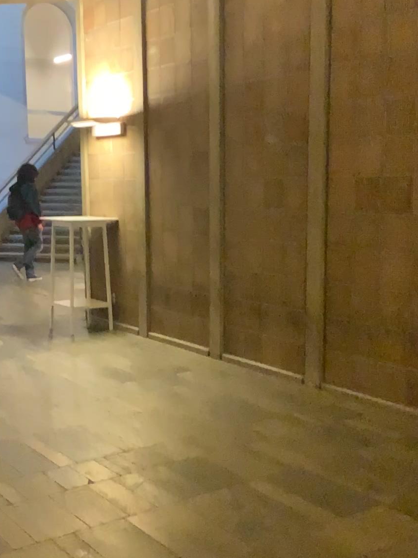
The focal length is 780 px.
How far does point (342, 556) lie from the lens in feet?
10.4

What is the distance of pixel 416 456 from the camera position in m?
4.32

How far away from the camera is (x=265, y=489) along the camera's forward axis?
3867 mm

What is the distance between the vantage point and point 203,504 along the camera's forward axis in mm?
3694

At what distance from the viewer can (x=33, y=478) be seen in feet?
13.1

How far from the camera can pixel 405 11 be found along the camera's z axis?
4.92m
